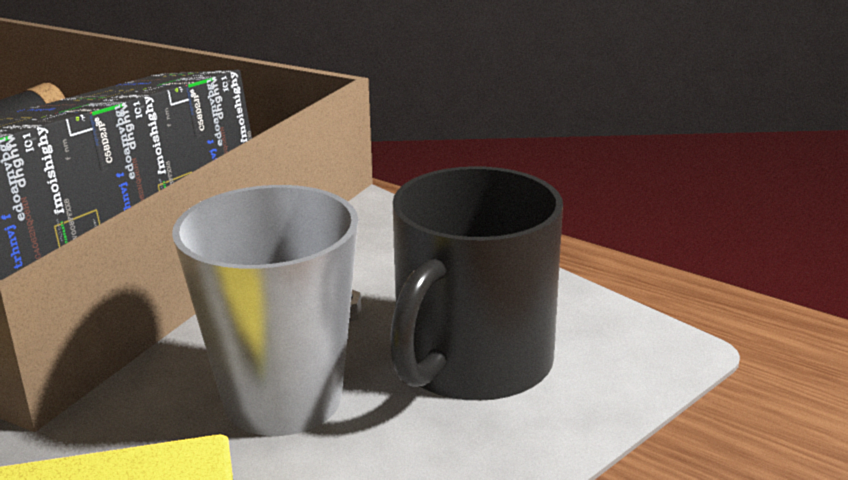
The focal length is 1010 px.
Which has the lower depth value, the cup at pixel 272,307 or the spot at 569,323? The cup at pixel 272,307, I think.
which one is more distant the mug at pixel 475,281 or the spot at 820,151 The more distant is the spot at 820,151.
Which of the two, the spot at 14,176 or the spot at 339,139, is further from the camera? Farther: the spot at 339,139
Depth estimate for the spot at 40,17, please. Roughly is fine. Its depth is about 281cm.
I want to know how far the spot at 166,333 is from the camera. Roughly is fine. It's 53cm away.
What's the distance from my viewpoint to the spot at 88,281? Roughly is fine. Somewhere near 47cm.
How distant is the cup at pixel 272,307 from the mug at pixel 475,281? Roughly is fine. About 9cm apart.
